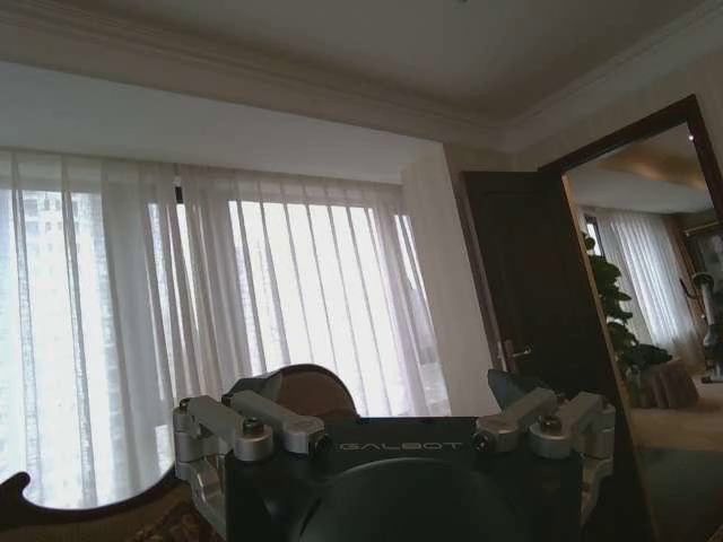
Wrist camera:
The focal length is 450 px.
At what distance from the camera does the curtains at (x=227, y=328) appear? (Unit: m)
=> I'd say 2.598 m.
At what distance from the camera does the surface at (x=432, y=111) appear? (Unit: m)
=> I'd say 2.664 m.
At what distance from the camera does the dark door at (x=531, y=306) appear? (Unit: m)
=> I'd say 2.552 m.
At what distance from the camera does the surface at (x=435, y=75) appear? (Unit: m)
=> I'd say 2.383 m.
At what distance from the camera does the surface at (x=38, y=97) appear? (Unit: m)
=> I'd say 1.680 m.
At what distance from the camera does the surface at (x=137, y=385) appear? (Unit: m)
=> I'd say 2.231 m.
